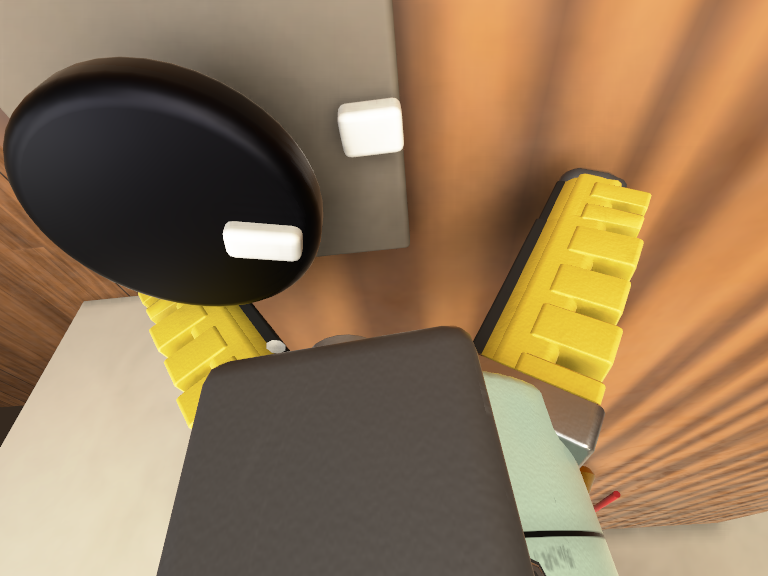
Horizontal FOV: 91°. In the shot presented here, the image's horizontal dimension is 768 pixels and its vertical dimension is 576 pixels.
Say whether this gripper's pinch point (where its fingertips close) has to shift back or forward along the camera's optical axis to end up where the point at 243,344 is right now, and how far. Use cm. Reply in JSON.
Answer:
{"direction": "back", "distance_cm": 3.6}

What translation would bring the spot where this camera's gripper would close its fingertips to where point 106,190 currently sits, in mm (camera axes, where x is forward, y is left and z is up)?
(-58, 52, 4)

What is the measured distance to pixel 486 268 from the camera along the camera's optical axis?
16.4cm

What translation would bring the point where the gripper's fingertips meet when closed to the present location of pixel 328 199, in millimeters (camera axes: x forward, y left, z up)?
(-10, 17, 13)

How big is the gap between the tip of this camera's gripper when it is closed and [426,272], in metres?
0.040

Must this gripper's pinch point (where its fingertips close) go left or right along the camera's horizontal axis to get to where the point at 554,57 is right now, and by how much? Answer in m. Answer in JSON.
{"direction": "right", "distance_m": 0.045}

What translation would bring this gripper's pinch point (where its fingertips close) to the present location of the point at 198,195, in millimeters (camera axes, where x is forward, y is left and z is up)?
(-56, 35, 3)

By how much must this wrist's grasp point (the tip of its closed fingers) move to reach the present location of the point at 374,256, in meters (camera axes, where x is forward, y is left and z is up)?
(0.025, 0.003, -0.002)

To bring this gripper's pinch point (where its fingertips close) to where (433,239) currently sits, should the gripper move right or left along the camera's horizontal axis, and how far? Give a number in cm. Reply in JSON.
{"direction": "right", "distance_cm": 2.0}

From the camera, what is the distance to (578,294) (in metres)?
0.083

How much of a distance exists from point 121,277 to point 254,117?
0.054 meters

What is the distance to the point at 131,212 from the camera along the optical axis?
76mm

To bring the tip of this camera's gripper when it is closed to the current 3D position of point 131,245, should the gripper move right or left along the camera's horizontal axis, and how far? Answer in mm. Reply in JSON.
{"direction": "left", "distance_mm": 55}

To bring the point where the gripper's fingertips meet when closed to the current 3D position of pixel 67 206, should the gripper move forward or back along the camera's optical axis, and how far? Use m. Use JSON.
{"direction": "back", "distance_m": 0.056}

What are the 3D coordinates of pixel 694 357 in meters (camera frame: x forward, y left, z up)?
(0.238, -0.196, -0.044)

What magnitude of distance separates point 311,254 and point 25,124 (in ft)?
0.173

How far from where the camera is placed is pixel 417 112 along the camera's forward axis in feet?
0.357

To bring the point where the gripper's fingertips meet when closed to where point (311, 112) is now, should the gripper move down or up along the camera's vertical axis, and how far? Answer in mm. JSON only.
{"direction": "up", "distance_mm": 30}

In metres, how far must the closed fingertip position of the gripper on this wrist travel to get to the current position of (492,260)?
0.055

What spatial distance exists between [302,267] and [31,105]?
0.053 meters
